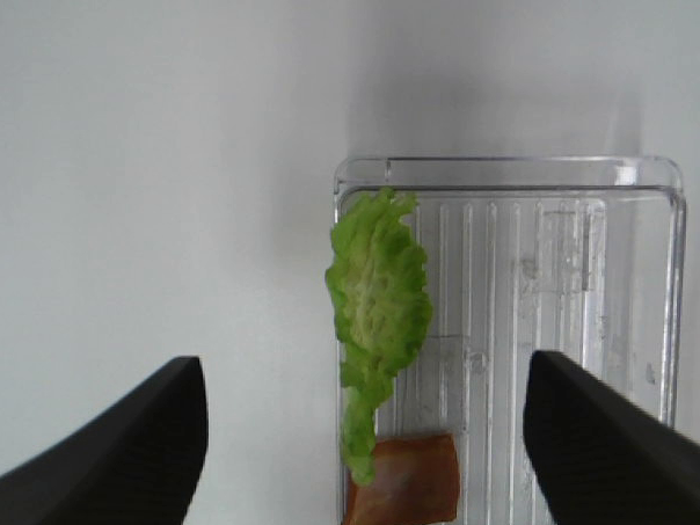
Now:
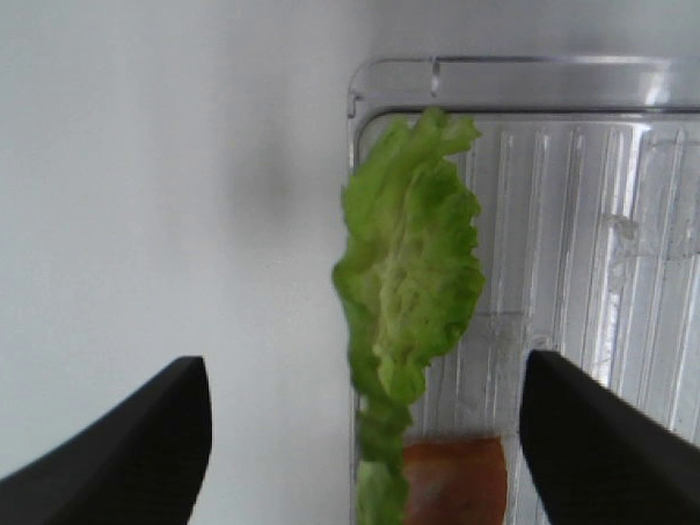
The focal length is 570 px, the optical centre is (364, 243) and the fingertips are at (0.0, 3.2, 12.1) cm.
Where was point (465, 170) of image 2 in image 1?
[416, 233]
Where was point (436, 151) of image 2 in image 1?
[389, 211]
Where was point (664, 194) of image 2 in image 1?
[554, 248]
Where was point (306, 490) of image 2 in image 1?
[301, 484]
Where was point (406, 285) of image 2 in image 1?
[375, 310]
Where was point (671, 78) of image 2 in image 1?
[552, 170]
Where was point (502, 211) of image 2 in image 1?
[443, 260]
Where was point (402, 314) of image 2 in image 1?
[373, 332]
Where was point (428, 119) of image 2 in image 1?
[382, 193]
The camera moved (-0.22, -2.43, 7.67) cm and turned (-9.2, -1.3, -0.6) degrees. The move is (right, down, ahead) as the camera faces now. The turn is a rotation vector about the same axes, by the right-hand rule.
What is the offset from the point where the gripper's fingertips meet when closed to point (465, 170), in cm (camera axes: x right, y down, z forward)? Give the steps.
Same point in image 1: (416, 233)
Lens distortion: small
With the camera's turn undone = (416, 233) rotated by (9.2, 1.3, 0.6) degrees = (431, 141)
Parallax in x = 431 − 465 = -34 px
Pixels from centre = 431 − 364 = 67 px
Depth = (focal length × move right − pixels from centre × move ahead) / parallax = (570 × (-0.22) − 67 × 7.67) / (-34) = (-125.4 − 513.89) / (-34) = -639.29 / (-34) = 18.8 cm
Right of the camera = (x − centre x) × depth / focal length = (465 − 364) × 18.8 / 570 = 3.3 cm
Down from the camera = (y − centre y) × depth / focal length = (170 − 243) × 18.8 / 570 = -2.4 cm
Offset = (right, down, depth) − fingertips = (3.3, -2.4, 18.8) − (0.0, 3.2, 12.1) = (3.3, -5.6, 6.7) cm
Would closing now pinch that exact spot? no
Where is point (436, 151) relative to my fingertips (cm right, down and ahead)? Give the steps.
Same point in image 1: (389, 211)
Lens distortion: small
With the camera's turn undone = (389, 211) rotated by (9.2, 1.3, 0.6) degrees = (404, 118)
Parallax in y = 118 − 151 = -33 px
Pixels from centre = 118 − 243 = -125 px
Depth = (focal length × move down − pixels from centre × move ahead) / parallax = (570 × (-2.43) − (-125) × 7.67) / (-33) = (-1385.1 − (-958.75)) / (-33) = -426.35 / (-33) = 12.9 cm
Right of the camera = (x − centre x) × depth / focal length = (436 − 364) × 12.9 / 570 = 1.6 cm
Down from the camera = (y − centre y) × depth / focal length = (151 − 243) × 12.9 / 570 = -2.1 cm
Offset = (right, down, depth) − fingertips = (1.6, -2.1, 12.9) − (0.0, 3.2, 12.1) = (1.6, -5.3, 0.8) cm
Would closing now pinch that exact spot? no
